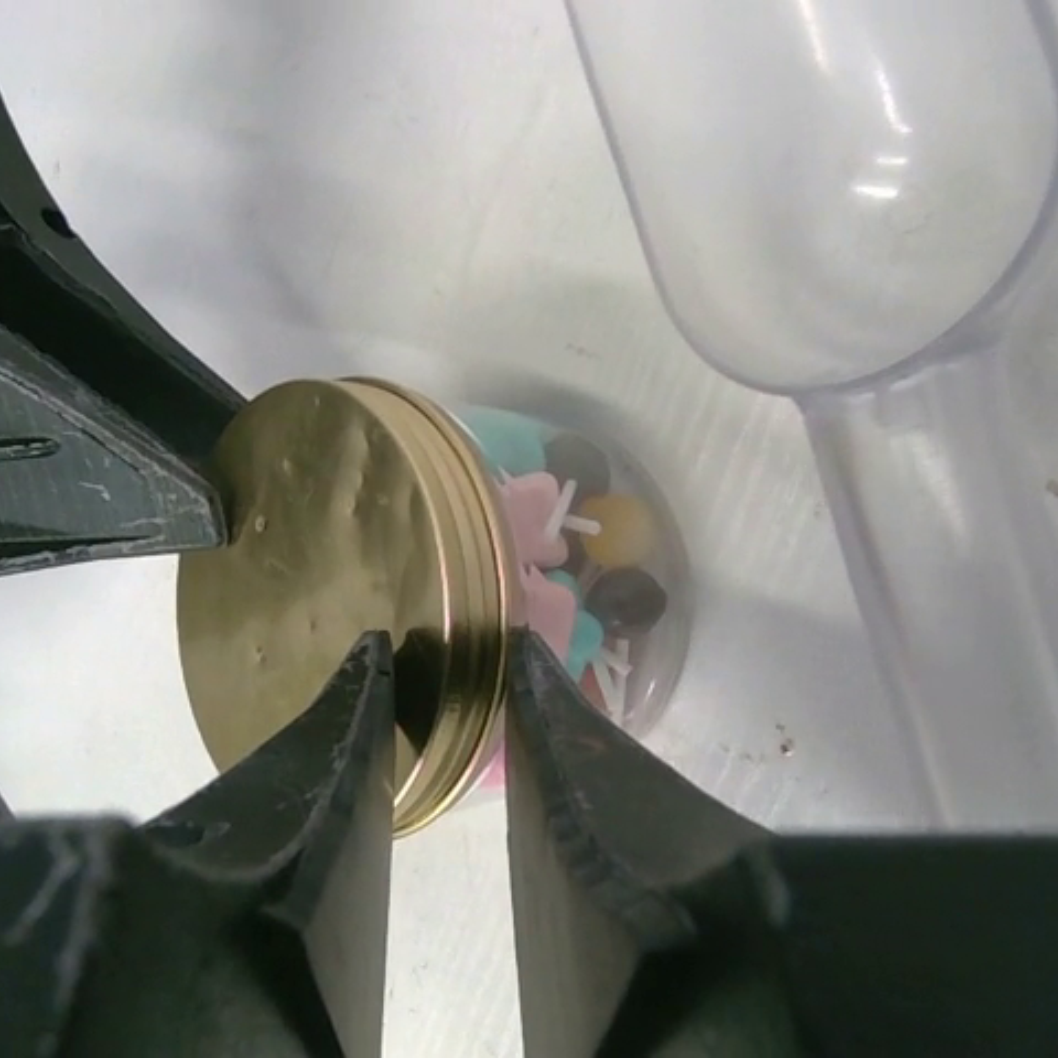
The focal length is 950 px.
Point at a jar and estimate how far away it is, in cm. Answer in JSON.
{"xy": [446, 527], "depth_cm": 14.9}
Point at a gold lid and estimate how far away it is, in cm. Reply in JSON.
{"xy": [369, 538], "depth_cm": 15.9}
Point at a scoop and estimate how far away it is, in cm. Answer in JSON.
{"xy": [843, 131], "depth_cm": 16.8}
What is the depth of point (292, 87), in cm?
28.2
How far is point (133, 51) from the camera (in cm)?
35.2
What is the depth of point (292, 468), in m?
0.173
